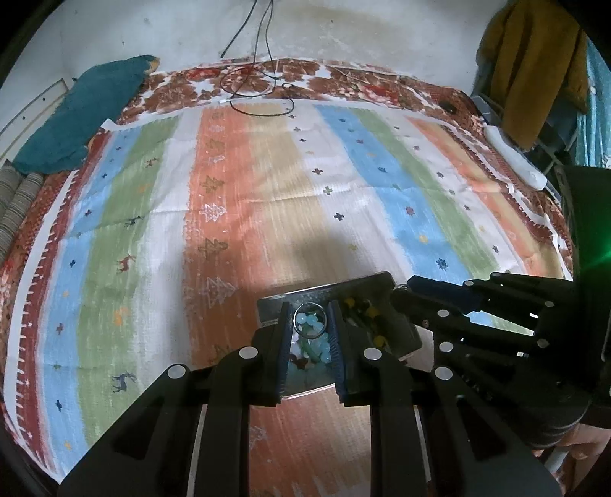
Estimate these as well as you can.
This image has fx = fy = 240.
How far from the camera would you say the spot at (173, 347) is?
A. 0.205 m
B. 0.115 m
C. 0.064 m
A

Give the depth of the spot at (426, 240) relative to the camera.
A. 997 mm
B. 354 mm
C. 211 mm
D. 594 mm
B

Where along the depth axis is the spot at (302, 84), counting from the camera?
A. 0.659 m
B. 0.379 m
A

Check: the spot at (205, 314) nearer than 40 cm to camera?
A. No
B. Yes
B

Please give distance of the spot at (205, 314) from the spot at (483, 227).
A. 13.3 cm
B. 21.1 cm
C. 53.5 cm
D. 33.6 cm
C

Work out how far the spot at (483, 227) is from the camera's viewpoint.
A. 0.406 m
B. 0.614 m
A

